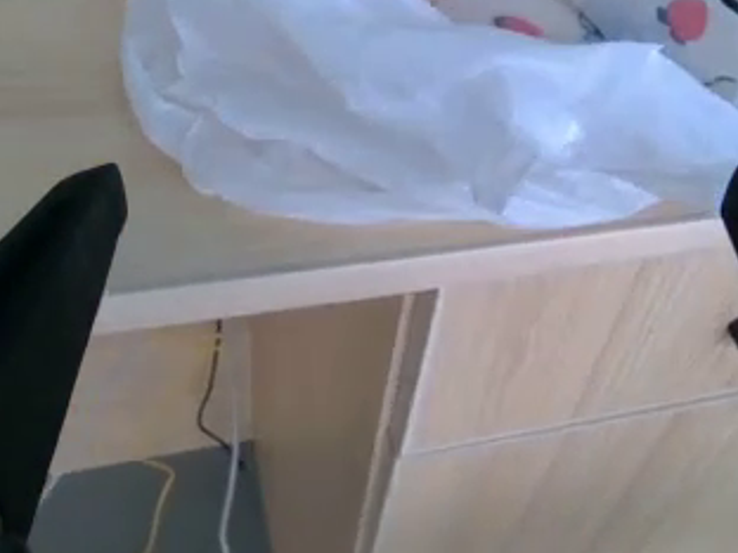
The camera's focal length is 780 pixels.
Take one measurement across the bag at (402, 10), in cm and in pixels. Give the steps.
Real size ≈ 29.3 cm
Edge pixels: (129, 6), (737, 15)
Apparent size = √((737 − 129)² + (15 − 6)²) = 608 px
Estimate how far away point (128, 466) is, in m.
1.179
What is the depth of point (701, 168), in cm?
26.2
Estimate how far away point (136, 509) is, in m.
1.142
